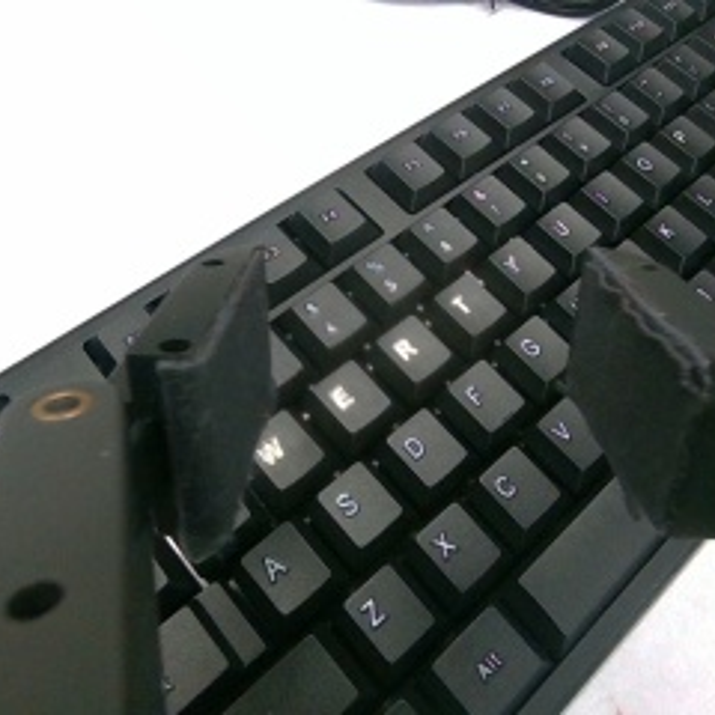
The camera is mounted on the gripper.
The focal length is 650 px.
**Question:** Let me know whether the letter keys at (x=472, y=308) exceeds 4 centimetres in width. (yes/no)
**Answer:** No

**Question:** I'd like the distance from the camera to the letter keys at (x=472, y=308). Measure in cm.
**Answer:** 15.5 centimetres

